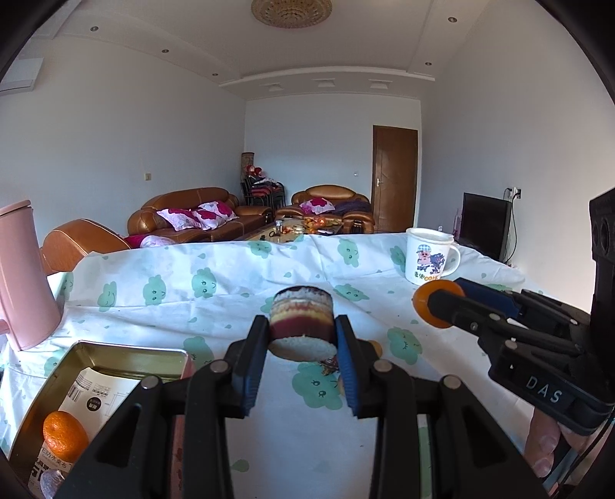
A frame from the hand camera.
The distance of the tin near (127, 359) from the layered stub near (301, 320) is about 0.20 metres.
distance from the surface at (432, 113) to the surface at (366, 217) is roughly 2.19 metres
The surface at (481, 397) lies at a distance from the surface at (451, 371) of about 0.05 metres.
Taking depth into account, the surface at (196, 144) and the surface at (205, 99) are 0.86 metres apart.
Of the layered stub near (301, 320) and the tin near (127, 359), the more distant from the viewpoint is the tin.
In camera coordinates, the surface at (196, 144) has a depth of 3.04 metres.
The camera is separated from the surface at (218, 71) by 2.66 metres.
The surface at (366, 217) has a depth from the camera of 3.35 metres.
